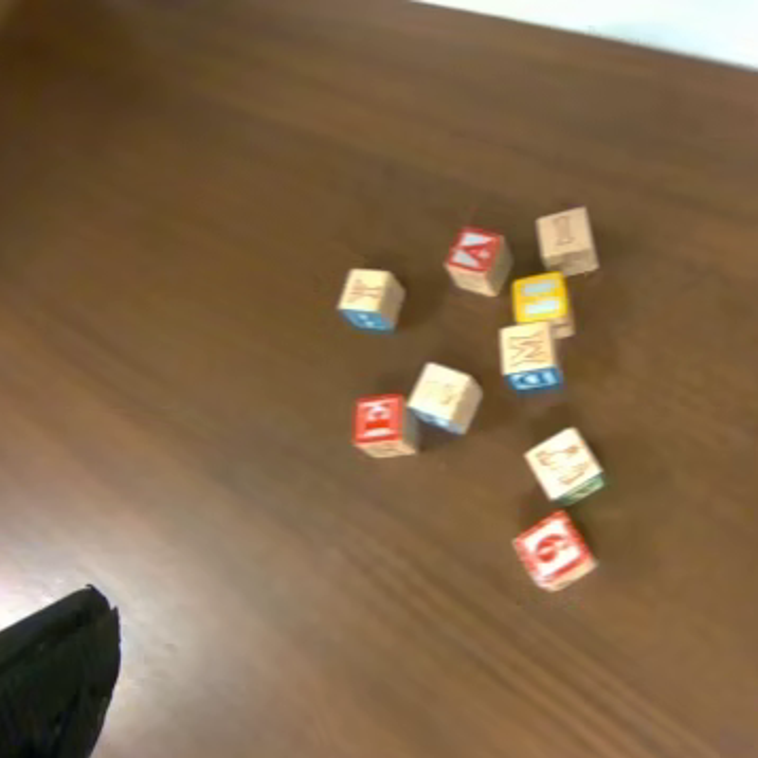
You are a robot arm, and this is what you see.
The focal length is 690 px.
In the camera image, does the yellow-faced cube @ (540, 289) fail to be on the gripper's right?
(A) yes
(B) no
B
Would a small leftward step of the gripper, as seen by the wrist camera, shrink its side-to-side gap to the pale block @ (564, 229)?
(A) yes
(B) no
B
